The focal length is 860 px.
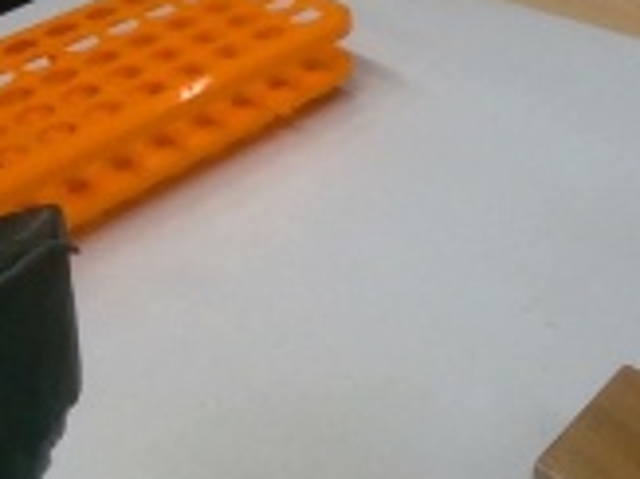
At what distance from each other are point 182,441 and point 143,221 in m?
0.126

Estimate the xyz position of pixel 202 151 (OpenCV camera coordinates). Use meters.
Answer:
(-0.054, -0.042, 0.403)

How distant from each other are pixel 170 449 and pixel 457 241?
0.140 metres

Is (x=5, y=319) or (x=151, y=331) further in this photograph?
(x=151, y=331)

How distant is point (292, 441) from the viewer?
0.293 meters

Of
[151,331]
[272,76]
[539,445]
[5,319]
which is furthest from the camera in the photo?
[272,76]

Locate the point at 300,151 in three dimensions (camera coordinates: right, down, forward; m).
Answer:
(-0.009, -0.044, 0.420)

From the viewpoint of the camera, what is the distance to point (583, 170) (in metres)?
0.375

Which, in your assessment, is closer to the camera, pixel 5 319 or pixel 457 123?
pixel 5 319

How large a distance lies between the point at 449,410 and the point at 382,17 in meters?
0.294

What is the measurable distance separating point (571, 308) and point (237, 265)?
0.138m

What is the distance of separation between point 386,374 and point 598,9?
0.327m

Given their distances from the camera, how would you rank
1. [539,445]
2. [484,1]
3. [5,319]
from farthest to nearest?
1. [484,1]
2. [539,445]
3. [5,319]

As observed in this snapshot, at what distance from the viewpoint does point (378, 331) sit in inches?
12.74

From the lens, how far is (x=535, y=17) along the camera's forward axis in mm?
487

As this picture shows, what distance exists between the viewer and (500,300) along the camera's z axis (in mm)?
325

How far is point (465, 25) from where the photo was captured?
19.32 inches

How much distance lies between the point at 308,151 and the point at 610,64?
0.552 ft

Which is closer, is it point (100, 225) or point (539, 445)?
point (539, 445)

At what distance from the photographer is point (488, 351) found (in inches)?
12.11

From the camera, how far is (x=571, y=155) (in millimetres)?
386

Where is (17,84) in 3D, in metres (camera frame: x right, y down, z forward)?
(-0.139, -0.073, 0.409)

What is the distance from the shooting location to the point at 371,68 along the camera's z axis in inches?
18.51
